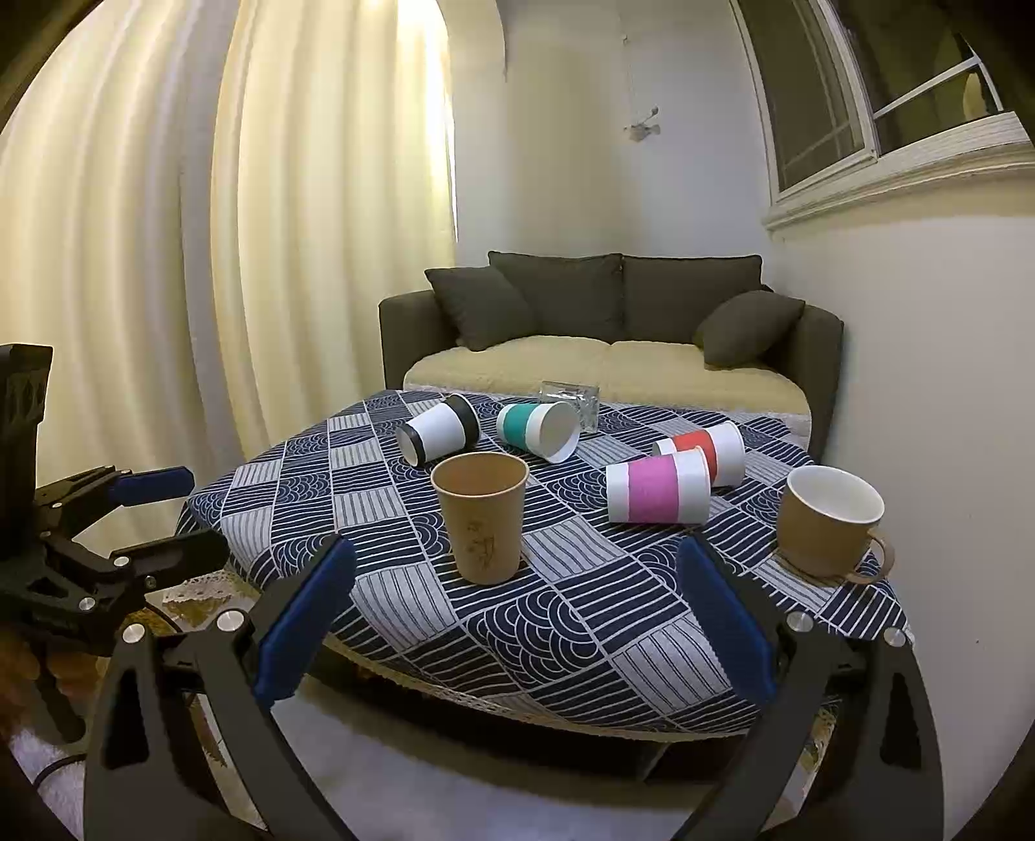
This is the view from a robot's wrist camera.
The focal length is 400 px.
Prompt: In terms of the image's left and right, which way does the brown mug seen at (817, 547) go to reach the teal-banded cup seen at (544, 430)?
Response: left

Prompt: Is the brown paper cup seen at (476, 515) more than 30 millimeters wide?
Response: yep

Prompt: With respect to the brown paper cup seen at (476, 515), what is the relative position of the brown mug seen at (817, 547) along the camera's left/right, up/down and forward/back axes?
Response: right 265 millimeters, down 36 millimeters, back 26 millimeters

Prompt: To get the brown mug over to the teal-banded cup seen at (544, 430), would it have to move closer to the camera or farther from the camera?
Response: farther

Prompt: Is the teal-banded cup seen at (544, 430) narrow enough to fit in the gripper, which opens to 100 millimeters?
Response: yep

